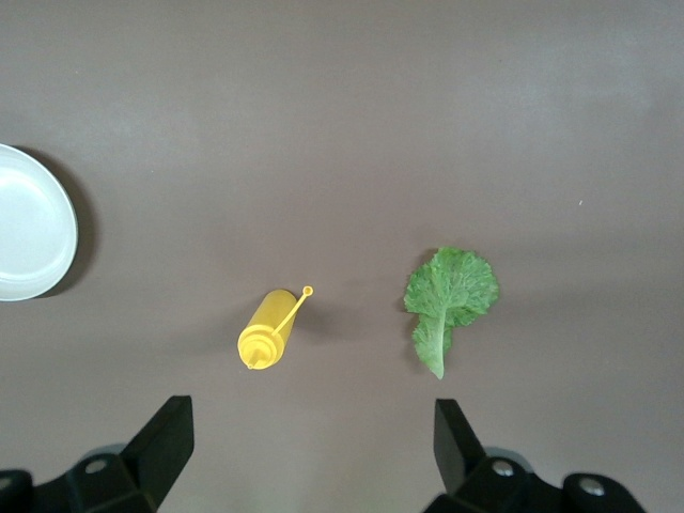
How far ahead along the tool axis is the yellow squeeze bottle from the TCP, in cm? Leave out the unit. 25
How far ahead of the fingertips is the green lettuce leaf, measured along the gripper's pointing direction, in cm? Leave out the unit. 37
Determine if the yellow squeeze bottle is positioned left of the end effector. yep
